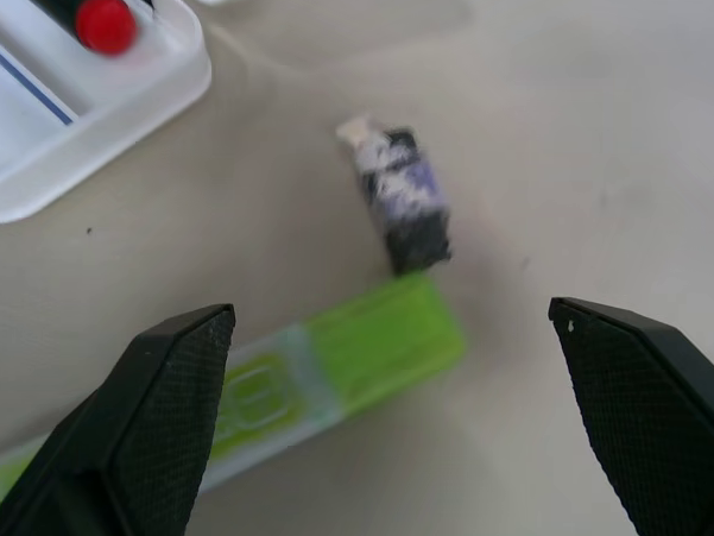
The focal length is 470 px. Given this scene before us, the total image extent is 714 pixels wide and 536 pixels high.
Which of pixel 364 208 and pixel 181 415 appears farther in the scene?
pixel 364 208

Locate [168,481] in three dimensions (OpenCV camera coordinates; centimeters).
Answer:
(-2.7, 3.1, 6.6)

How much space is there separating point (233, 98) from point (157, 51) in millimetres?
29

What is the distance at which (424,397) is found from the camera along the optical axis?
122 millimetres

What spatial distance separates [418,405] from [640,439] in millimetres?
58

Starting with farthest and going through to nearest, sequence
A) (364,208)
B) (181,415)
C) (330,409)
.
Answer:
(364,208), (330,409), (181,415)

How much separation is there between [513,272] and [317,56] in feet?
0.325

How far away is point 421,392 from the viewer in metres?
0.123

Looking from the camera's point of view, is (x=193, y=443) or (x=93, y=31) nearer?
(x=193, y=443)

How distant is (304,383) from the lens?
0.108m

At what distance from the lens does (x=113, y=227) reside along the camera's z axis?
13.3 centimetres

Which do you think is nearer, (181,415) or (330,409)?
(181,415)

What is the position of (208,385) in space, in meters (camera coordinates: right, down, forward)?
(-0.027, 0.021, 0.084)

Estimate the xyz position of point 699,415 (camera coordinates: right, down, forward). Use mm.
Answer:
(45, 19, 60)

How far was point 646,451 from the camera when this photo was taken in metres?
0.070

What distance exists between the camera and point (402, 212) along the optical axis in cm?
12.4

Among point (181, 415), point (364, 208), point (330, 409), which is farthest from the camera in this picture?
point (364, 208)

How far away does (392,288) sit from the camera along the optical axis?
11.9 centimetres

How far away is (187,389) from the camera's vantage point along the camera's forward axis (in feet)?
0.243

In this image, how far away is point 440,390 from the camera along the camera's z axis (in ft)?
0.402

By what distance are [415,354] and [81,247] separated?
9.7cm

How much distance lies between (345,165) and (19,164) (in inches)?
3.39
